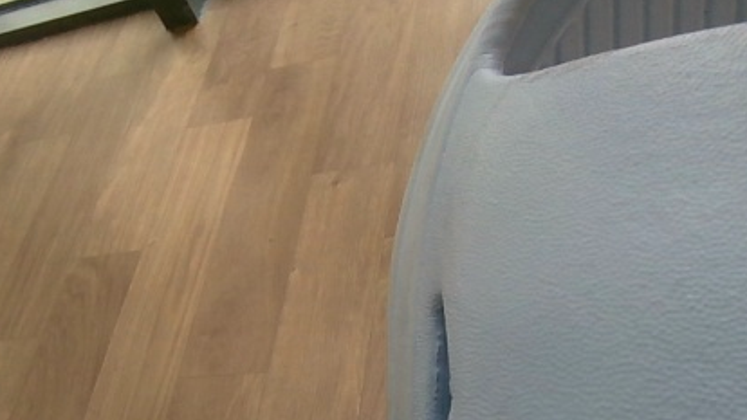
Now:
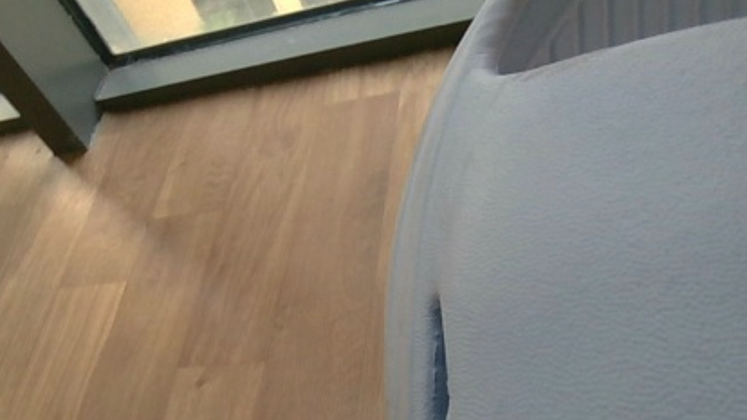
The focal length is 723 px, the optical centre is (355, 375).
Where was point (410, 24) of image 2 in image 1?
out of view
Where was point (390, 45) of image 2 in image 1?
out of view
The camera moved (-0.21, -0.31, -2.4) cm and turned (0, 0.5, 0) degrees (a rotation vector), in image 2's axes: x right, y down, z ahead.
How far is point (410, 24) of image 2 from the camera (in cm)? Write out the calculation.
Match in image 1: out of view, so can't triangulate
Estimated depth ≈ 7.5 cm
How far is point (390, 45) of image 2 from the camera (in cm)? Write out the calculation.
Match in image 1: out of view, so can't triangulate
Estimated depth ≈ 7.6 cm
